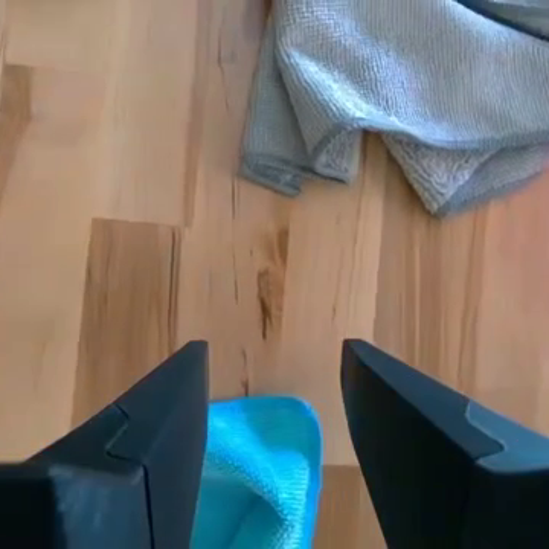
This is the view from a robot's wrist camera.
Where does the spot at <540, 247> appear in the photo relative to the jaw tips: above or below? above
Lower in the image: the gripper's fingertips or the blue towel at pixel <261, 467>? the blue towel at pixel <261, 467>
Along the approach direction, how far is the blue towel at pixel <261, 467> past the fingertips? 5.7 centimeters
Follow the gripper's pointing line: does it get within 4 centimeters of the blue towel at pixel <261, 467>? no
